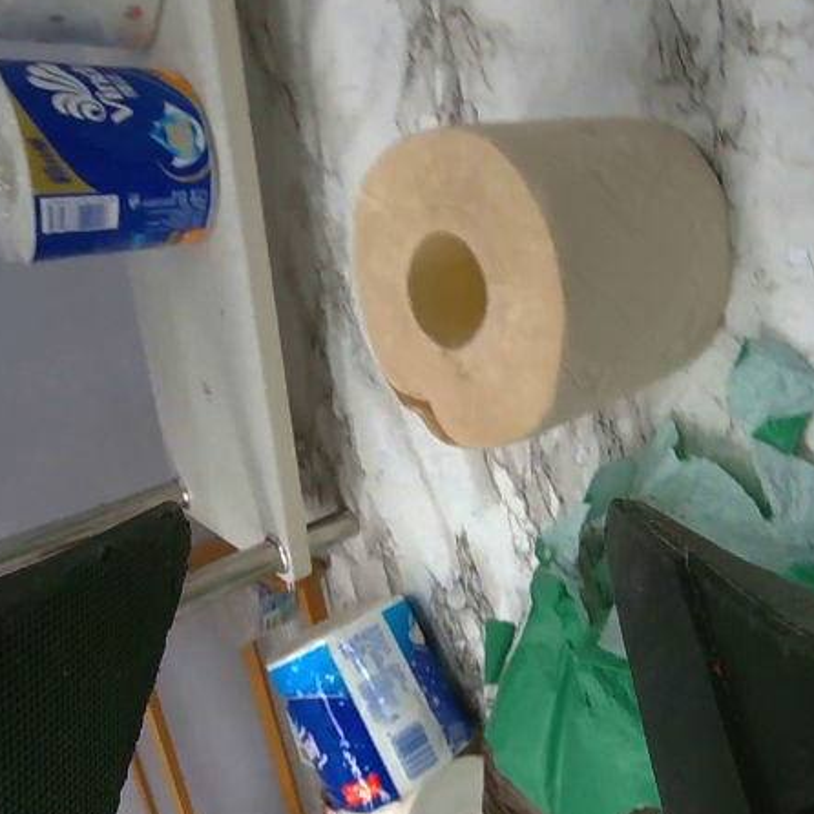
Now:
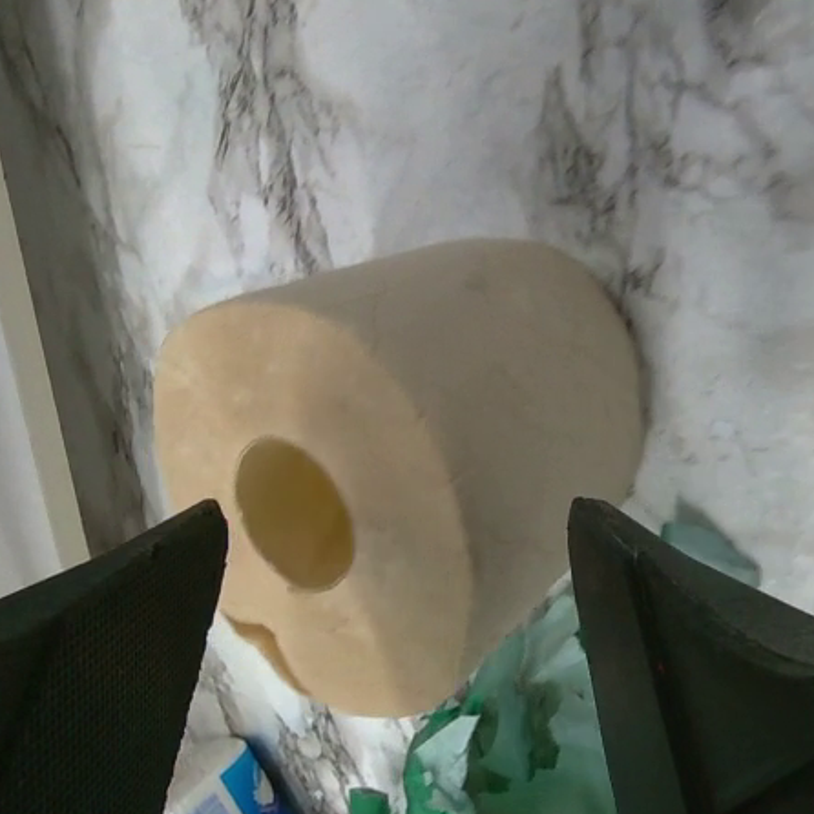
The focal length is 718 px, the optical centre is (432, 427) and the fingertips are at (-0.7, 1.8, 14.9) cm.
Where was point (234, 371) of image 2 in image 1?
[410, 186]
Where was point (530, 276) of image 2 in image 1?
[636, 131]
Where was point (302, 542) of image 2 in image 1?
[451, 314]
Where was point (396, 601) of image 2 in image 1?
[514, 341]
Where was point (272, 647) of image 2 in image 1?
[429, 412]
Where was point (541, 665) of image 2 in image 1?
[646, 481]
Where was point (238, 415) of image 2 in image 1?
[411, 220]
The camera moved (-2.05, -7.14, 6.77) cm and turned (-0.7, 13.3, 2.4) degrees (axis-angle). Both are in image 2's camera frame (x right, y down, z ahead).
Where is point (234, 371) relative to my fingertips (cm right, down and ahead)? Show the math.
Same point in image 1: (410, 186)
Lens distortion: small
With the camera's turn undone = (410, 186) rotated by (0.7, -13.3, -2.4) degrees = (228, 172)
Disparity in y = 172 − 371 = -199 px
Pixels from centre = 172 − 427 = -255 px
Depth = (focal length × move down − pixels from centre × move ahead) / disparity = (718 × (-7.14) − (-255) × 6.77) / (-199) = (-5126.52 − (-1726.35)) / (-199) = -3400.17 / (-199) = 17.1 cm
Right of the camera = (x − centre x) × depth / focal length = (234 − 432) × 17.1 / 718 = -4.7 cm
Down from the camera = (y − centre y) × depth / focal length = (371 − 427) × 17.1 / 718 = -1.3 cm
Offset = (right, down, depth) − fingertips = (-4.7, -1.3, 17.1) − (-0.7, 1.8, 14.9) = (-4.0, -3.1, 2.2) cm
Would closing now pinch that exact spot? no
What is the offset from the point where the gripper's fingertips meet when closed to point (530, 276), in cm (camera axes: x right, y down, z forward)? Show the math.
Same point in image 1: (636, 131)
Lens distortion: small
With the camera's turn undone = (636, 131) rotated by (0.7, -13.3, -2.4) degrees = (453, 127)
Disparity in y = 127 − 276 = -149 px
Pixels from centre = 127 − 427 = -300 px
Depth = (focal length × move down − pixels from centre × move ahead) / disparity = (718 × (-7.14) − (-300) × 6.77) / (-149) = (-5126.52 − (-2031)) / (-149) = -3095.52 / (-149) = 20.8 cm
Right of the camera = (x − centre x) × depth / focal length = (530 − 432) × 20.8 / 718 = 2.8 cm
Down from the camera = (y − centre y) × depth / focal length = (276 − 427) × 20.8 / 718 = -4.4 cm
Offset = (right, down, depth) − fingertips = (2.8, -4.4, 20.8) − (-0.7, 1.8, 14.9) = (3.5, -6.2, 5.9) cm
Would closing now pinch that exact spot? no
